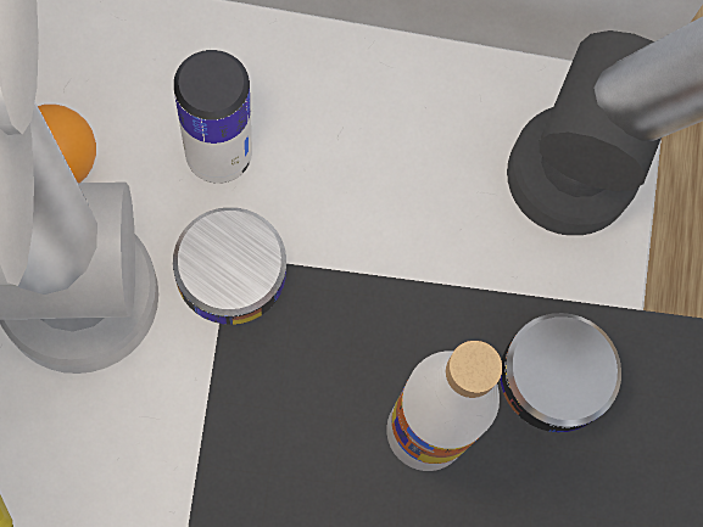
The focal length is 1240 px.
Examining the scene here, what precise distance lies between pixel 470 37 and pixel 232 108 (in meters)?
0.33

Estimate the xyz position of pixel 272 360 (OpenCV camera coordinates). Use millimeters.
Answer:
(-60, 74, 937)

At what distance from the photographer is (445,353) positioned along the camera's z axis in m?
0.80

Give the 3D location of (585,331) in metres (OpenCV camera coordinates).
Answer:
(0.172, 0.050, 0.923)

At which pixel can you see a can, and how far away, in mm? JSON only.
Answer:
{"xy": [229, 265], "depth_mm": 920}

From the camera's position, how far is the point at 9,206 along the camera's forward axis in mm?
468

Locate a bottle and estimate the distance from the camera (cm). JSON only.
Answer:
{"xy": [445, 405], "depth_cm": 75.7}

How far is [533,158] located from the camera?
3.154 ft

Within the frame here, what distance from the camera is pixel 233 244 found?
3.035ft

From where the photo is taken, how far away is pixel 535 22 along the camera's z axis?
1069 mm

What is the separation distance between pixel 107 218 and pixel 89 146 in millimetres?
157

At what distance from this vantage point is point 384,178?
987mm

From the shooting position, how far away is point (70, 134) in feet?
3.01

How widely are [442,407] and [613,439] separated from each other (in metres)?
0.23

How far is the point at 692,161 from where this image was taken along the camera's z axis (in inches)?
65.71
